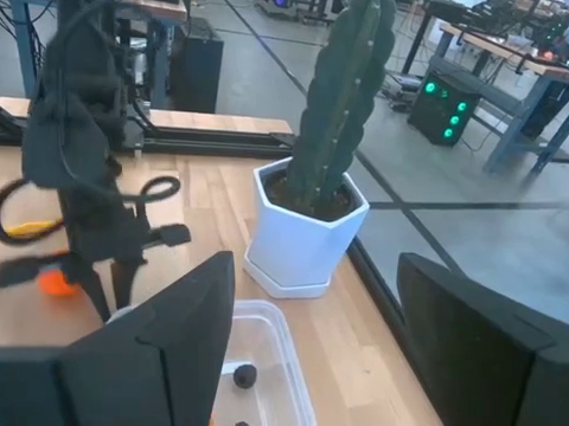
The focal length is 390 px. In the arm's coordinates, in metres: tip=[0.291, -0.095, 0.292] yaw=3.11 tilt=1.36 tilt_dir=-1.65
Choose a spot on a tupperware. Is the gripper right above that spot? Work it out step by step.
Tupperware: at (251, 356)
Where the gripper would land: below the image
Error right in the image: about 0.028 m
Error up in the image: about 0.180 m
Image right, in the arm's axes = (cos(yaw), sin(yaw)) = (cos(3.11), sin(3.11)) = (-1.000, 0.032)
Image up, in the arm's axes = (-sin(yaw), cos(yaw)) = (-0.032, -1.000)
Move = error right * image right + error up * image up = 0.028 * (-1.000, 0.032) + 0.180 * (-0.032, -1.000) = (-0.034, -0.179) m
New position = tip + move = (0.291, -0.095) + (-0.034, -0.179) = (0.257, -0.274) m
Length of the move = sqrt((-0.034)^2 + (-0.179)^2) = 0.182 m
Lined up (within 0.02 m)? 0.182 >= 0.02, so no
